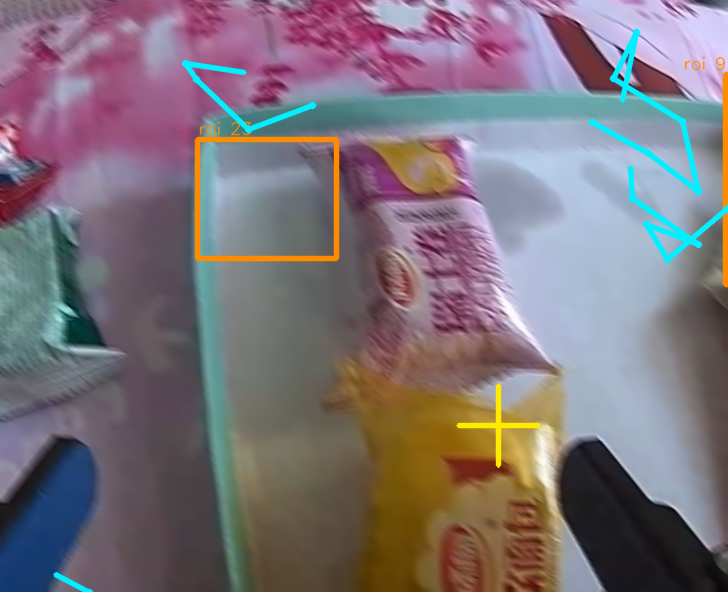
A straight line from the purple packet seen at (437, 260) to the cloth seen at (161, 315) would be 9.4cm long.
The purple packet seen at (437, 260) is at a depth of 15.8cm.
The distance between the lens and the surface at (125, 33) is 26.0cm.
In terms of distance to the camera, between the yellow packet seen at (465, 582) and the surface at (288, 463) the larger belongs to the surface at (288, 463).
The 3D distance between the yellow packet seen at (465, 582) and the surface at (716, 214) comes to 22.2cm.
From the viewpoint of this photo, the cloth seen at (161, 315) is 18.2cm away.
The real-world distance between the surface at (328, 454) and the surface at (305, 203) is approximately 9.5cm.
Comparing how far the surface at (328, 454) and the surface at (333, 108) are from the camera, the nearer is the surface at (328, 454).
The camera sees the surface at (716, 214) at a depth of 23.5cm.
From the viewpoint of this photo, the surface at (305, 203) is 21.0cm away.
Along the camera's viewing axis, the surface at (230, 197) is 20.8cm out.
